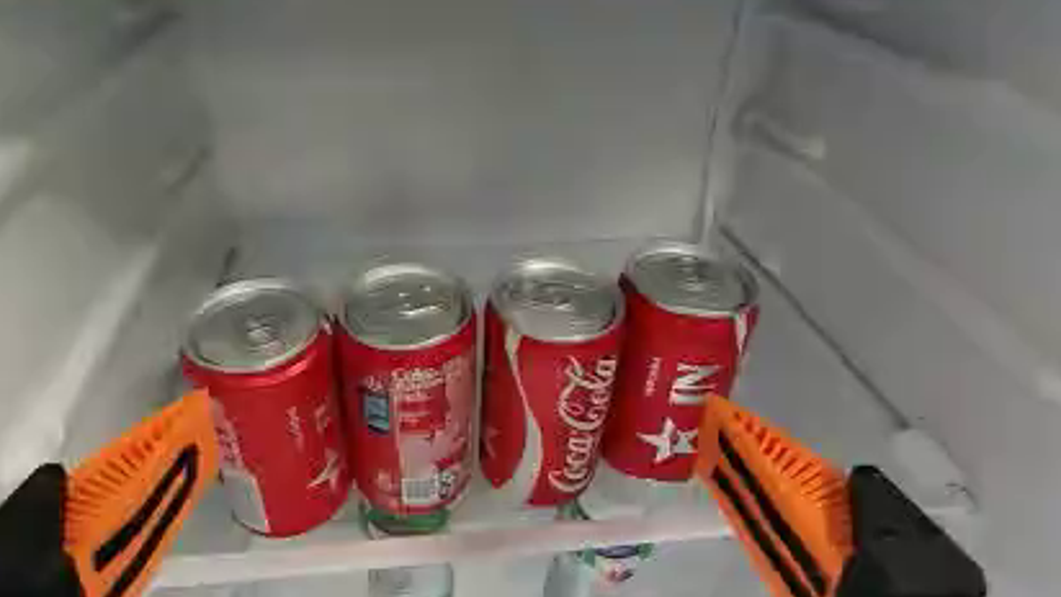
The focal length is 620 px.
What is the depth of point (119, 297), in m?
0.278
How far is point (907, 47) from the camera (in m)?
0.303
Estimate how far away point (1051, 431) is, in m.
0.244
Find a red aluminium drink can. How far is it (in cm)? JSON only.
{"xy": [691, 304], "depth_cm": 24.2}
